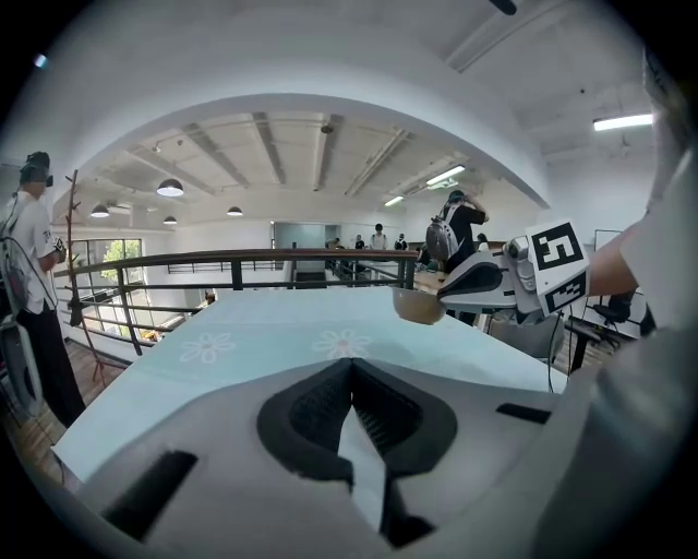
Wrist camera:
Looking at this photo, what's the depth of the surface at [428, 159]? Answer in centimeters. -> The surface at [428, 159] sits about 349.7 cm away.
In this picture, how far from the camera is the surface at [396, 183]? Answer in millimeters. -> Somewhere near 5231 mm.
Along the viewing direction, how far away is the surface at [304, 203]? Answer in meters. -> That's 5.619 m.
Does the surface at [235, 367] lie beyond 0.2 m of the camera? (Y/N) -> Y
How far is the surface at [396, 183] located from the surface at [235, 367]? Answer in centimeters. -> Approximately 634.2 cm.
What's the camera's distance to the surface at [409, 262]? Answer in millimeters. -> Somewhere near 1266 mm.
